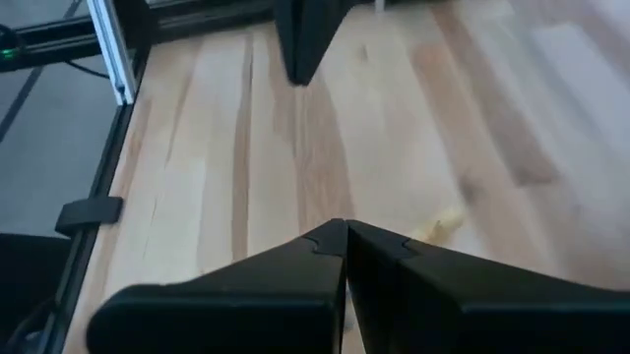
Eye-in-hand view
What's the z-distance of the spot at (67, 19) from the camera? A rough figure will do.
46 cm.
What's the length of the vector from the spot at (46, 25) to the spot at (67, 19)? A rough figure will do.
3 cm.
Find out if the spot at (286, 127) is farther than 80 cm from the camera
No.
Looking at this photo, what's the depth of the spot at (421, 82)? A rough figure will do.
33 cm.
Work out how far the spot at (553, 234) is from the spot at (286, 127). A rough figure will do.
24 cm.
